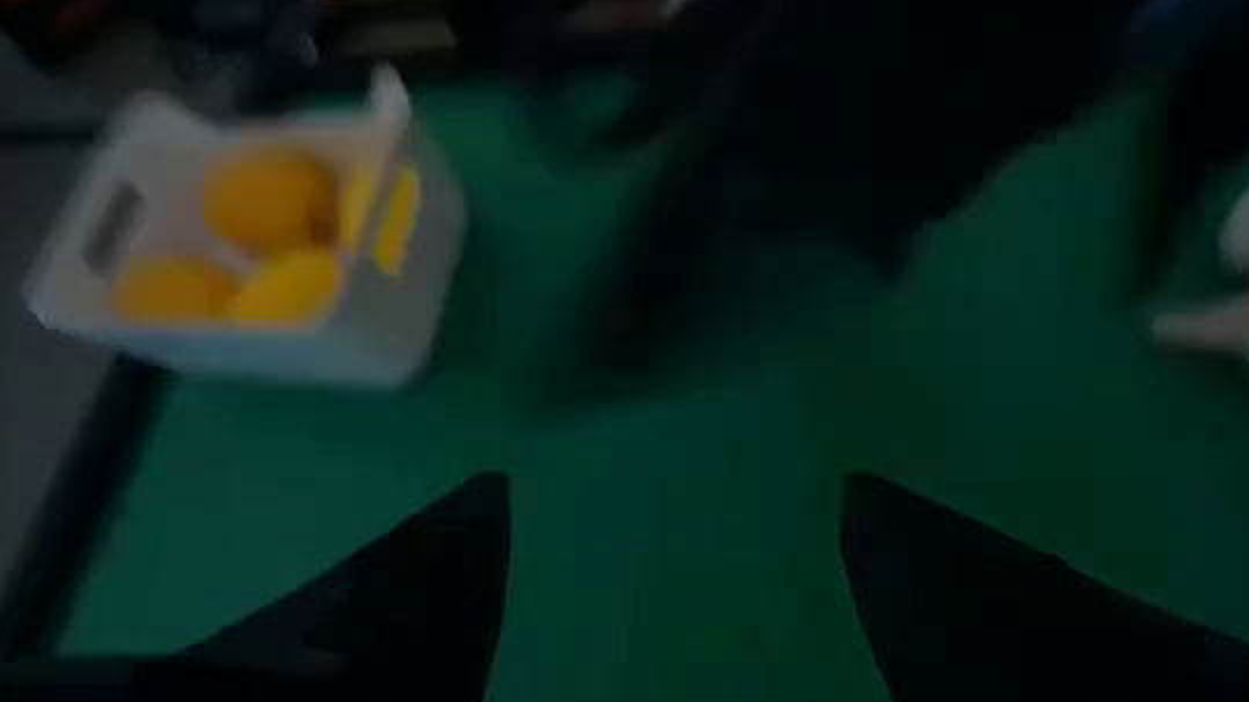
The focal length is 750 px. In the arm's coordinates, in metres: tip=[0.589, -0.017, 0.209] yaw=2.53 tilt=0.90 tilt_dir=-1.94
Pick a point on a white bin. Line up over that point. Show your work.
White bin: at (130, 216)
Spot straight below the gripper: (806, 683)
Gap right in the image ~ -0.332 m
Gap up in the image ~ 0.249 m
Image right, in the arm's axes = (cos(yaw), sin(yaw)) = (cos(2.53), sin(2.53)) = (-0.819, 0.574)
Image up, in the arm's axes = (-sin(yaw), cos(yaw)) = (-0.574, -0.819)
Move = gap right * image right + gap up * image up = -0.332 * (-0.819, 0.574) + 0.249 * (-0.574, -0.819) = (0.129, -0.394) m
Target = tip + move = (0.589, -0.017) + (0.129, -0.394) = (0.718, -0.411) m
Distance to move = sqrt(0.129**2 + (-0.394)**2) = 0.415 m
Lined up to begin with (within 0.02 m)? 0.415 >= 0.02, so no
